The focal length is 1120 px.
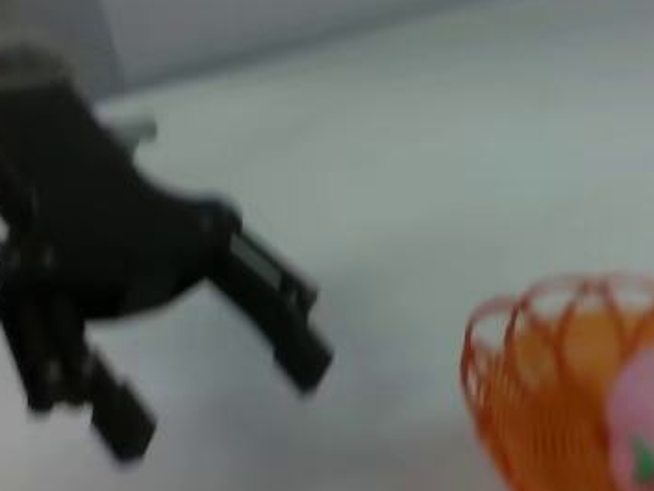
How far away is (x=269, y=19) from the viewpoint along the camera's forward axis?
2.819 feet

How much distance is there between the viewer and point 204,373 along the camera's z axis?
0.522 metres

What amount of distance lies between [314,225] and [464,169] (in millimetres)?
96

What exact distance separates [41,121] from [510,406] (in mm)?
205

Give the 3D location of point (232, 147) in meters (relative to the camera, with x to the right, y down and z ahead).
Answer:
(-0.062, -0.064, 0.730)

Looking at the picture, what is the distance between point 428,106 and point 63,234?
0.424m

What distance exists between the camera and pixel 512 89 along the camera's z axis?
732mm

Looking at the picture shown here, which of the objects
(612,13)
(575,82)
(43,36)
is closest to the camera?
(43,36)

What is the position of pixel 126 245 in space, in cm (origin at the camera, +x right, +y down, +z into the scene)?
(-6.2, 0.0, 35.1)

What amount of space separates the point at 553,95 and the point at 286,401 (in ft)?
1.054

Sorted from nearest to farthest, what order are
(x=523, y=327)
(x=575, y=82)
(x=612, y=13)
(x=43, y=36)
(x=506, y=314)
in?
(x=43, y=36)
(x=523, y=327)
(x=506, y=314)
(x=575, y=82)
(x=612, y=13)

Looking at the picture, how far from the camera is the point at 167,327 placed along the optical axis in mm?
561

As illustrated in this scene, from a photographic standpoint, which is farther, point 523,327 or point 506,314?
point 506,314

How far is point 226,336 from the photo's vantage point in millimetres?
545

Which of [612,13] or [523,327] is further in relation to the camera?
[612,13]

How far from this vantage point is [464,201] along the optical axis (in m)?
0.616

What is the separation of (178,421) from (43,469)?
0.059 m

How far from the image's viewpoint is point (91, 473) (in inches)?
18.74

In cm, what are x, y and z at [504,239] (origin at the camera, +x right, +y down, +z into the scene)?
(9.2, -0.3, 57.4)

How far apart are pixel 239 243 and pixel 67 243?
6.0 centimetres

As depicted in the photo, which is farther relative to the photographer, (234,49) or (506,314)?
(234,49)

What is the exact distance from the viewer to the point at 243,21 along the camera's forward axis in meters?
0.854

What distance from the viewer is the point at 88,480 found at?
1.551 feet
